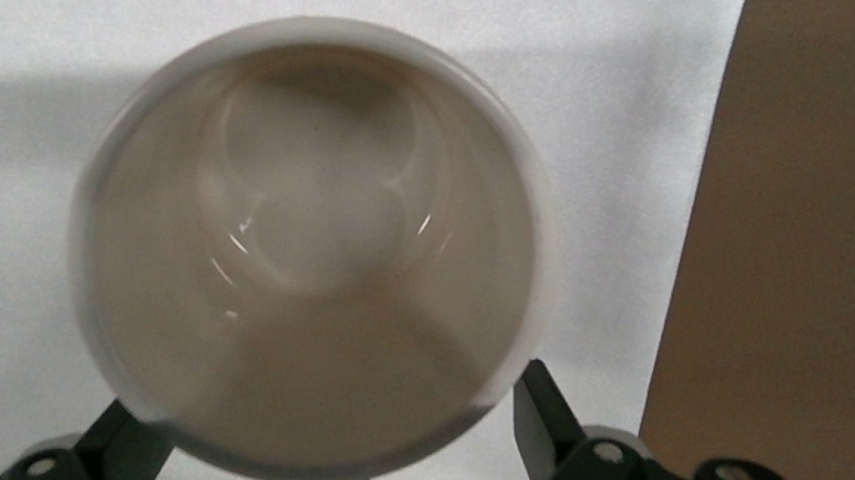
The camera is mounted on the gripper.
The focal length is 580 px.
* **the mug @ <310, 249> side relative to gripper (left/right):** left
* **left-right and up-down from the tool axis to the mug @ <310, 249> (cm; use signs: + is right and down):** (-1.3, -2.9)
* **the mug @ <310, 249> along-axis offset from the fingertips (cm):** 2.3
